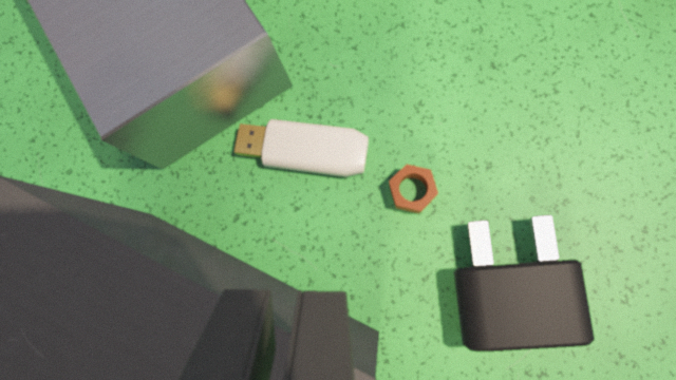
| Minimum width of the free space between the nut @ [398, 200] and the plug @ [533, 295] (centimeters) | 1.5 |
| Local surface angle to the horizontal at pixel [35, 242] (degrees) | 0 |
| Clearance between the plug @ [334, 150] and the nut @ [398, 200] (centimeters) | 1.1 |
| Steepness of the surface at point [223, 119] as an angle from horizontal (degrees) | 90 |
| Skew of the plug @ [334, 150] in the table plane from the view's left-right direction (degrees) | 9 |
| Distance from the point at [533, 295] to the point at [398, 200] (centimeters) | 5.5 |
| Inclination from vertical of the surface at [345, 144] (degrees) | 89 |
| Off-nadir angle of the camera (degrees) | 12 |
